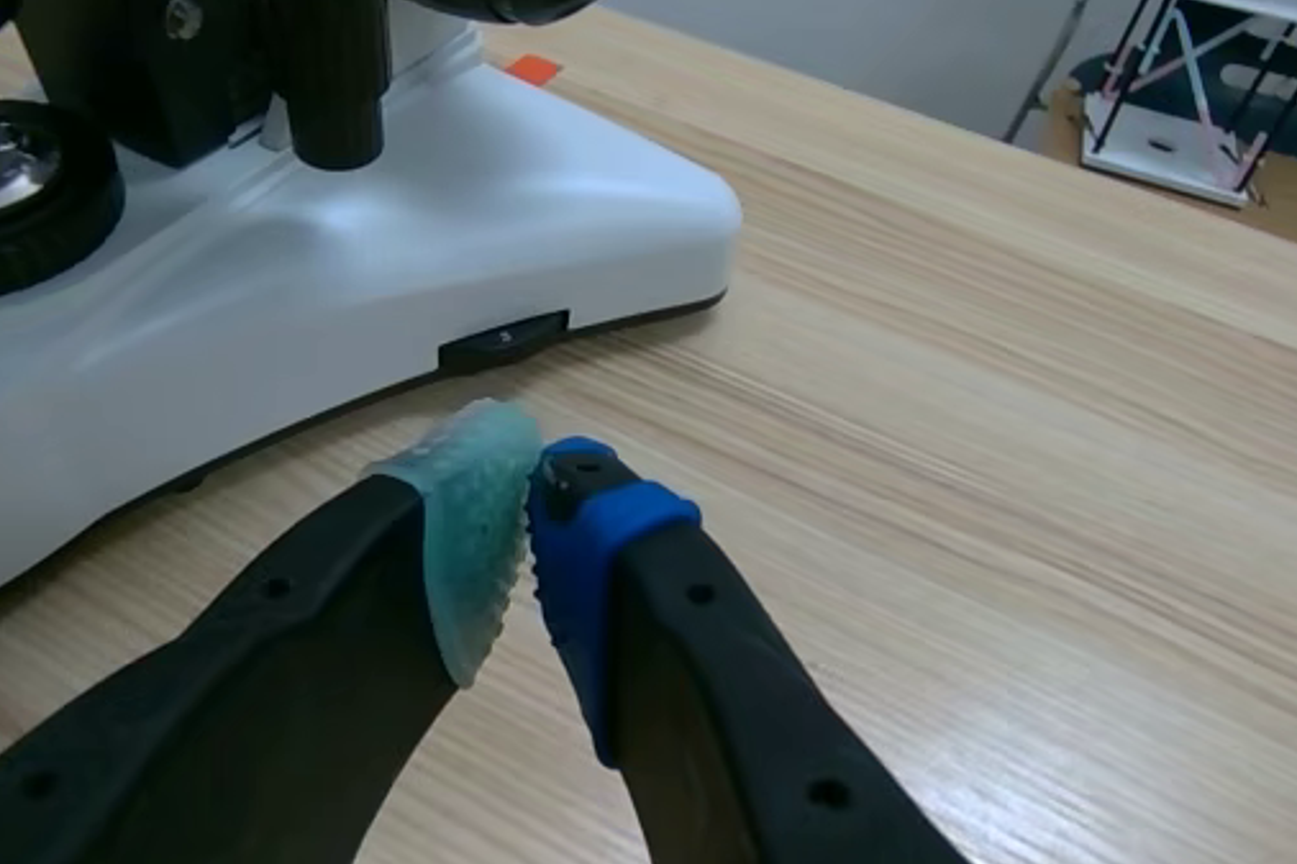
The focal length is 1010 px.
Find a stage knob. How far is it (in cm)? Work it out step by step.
Position in the image: (334, 62)
Edge pixels: (265, 7), (385, 7)
Apparent size = 385 - 265 = 120 px
Actual size ≈ 2.5 cm
Distance = focal length * actual size / apparent size = 1010 * 2.5 / 120 = 21.0 cm
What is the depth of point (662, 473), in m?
0.297
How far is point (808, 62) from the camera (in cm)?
129.9
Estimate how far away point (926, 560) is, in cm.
28.5
